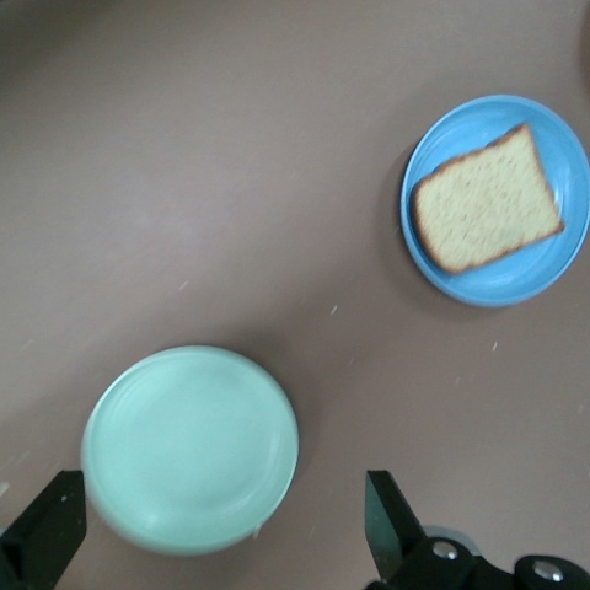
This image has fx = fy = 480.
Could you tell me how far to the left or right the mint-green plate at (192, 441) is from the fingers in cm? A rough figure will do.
5 left
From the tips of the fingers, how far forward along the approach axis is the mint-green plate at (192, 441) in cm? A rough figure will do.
29
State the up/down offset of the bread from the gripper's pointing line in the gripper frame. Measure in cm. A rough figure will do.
13 up
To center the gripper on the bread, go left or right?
right
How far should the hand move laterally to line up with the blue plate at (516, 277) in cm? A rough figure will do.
28 right
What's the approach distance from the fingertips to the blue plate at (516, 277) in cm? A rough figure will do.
33
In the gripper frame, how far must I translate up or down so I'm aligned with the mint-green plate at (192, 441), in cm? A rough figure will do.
10 down
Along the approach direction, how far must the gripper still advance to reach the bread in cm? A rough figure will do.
31
